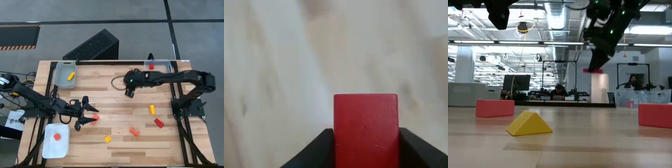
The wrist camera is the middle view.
Before approaching the red block at (366, 134), how far must I move horizontally and vertically to be lined up? Report lengths in cm. Reply in plain English. 0 centimetres to the right and 1 centimetre up.
